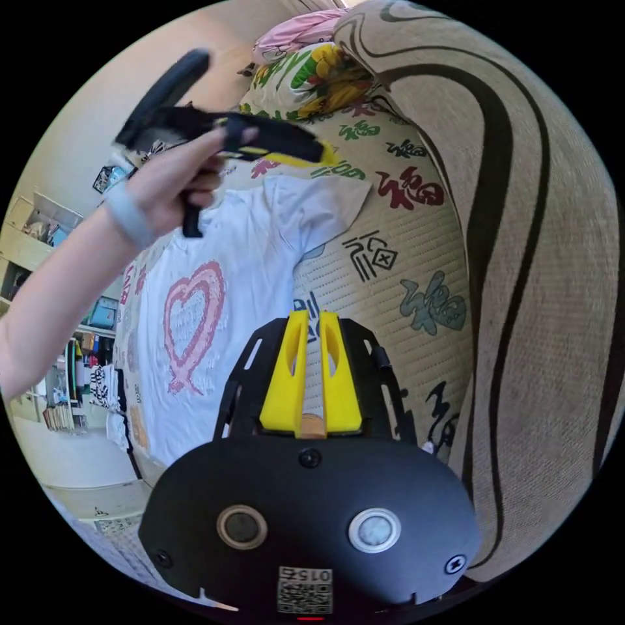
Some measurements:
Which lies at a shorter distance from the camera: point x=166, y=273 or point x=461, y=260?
point x=461, y=260

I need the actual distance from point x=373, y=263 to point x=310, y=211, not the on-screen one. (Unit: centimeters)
14.1 cm

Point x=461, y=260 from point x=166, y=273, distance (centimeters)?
63.5 cm

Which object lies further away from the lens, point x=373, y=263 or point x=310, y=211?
point x=310, y=211

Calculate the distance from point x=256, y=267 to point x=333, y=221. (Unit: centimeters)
13.8 cm

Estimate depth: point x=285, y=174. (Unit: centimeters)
31.9 cm

